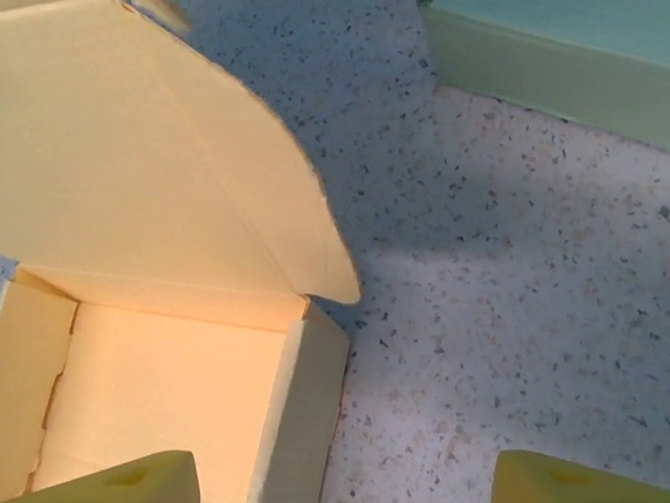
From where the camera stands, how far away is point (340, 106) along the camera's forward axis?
0.789ft

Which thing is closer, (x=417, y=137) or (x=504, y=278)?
(x=504, y=278)

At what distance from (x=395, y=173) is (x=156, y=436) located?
0.484ft

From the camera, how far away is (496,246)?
0.194 meters

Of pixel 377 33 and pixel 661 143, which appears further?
pixel 377 33

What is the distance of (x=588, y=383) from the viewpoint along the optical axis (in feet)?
0.553

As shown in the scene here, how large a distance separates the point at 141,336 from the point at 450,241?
141 mm

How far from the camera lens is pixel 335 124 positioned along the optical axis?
0.239m

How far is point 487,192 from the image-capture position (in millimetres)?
202

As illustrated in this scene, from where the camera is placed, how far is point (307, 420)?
175 mm

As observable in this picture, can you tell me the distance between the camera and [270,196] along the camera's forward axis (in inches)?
5.11

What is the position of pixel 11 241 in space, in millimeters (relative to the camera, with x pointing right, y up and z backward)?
(-122, 4, -202)

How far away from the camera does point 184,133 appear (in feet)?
0.391

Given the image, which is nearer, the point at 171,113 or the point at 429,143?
the point at 171,113

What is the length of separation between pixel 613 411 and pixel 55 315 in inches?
9.20

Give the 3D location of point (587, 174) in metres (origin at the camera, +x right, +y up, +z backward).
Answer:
(0.089, 0.027, -0.190)

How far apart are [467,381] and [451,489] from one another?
3.6 cm

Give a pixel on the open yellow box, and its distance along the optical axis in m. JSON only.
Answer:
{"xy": [156, 383], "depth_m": 0.228}
